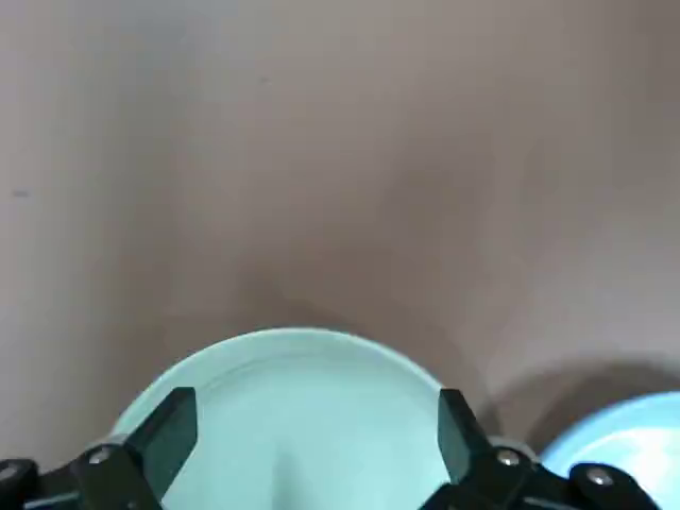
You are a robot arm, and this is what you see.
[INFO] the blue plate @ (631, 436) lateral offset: right by 7in
